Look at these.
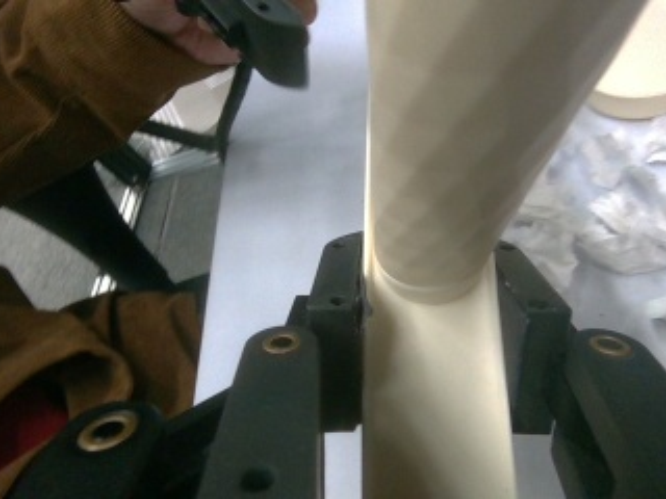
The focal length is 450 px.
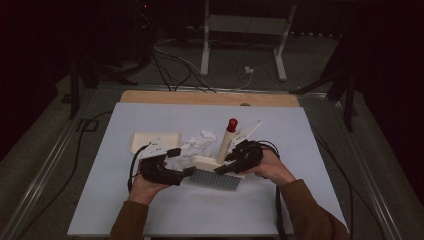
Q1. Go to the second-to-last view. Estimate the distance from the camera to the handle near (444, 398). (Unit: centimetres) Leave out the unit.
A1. 7.7

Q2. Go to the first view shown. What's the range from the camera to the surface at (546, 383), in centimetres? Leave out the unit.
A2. 7.6

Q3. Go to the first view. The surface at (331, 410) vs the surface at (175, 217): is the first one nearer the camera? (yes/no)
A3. yes

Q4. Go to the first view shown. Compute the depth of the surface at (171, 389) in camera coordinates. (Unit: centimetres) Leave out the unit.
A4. 33.5

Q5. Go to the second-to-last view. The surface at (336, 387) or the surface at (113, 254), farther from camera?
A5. surface at (113, 254)

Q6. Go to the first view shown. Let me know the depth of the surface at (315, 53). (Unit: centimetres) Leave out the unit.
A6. 39.0

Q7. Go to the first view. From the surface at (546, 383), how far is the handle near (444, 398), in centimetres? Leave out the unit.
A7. 1.8

